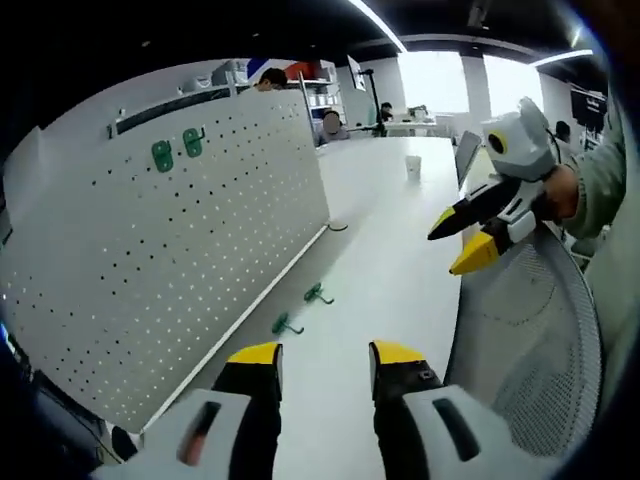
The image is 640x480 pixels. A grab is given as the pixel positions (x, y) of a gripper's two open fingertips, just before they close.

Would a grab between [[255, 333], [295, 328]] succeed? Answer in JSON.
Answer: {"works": false, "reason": "slips"}

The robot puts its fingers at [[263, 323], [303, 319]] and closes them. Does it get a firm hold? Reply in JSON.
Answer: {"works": true}

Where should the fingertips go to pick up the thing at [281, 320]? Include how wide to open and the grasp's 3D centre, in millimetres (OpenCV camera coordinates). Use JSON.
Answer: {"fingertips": [[265, 325], [298, 318]], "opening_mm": 61, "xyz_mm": [-72, 134, 344]}

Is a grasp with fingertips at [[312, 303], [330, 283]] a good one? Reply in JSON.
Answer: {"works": false, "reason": "slips"}

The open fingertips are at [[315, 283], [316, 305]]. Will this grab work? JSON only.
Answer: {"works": true}

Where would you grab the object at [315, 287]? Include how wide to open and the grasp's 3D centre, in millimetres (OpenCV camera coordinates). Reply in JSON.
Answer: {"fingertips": [[314, 282], [316, 307]], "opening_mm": 63, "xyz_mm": [-15, 92, 384]}

